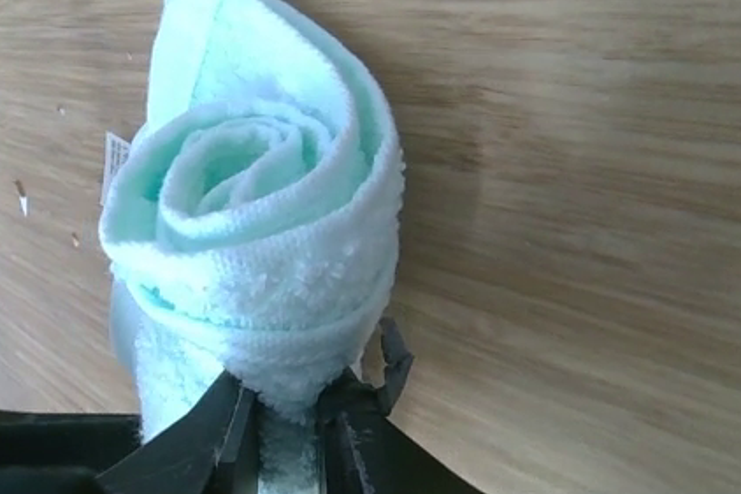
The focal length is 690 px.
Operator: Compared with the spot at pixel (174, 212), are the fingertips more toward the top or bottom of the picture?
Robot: bottom
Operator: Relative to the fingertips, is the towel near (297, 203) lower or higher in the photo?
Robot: higher
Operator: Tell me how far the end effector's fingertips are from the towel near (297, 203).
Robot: 1.9 in
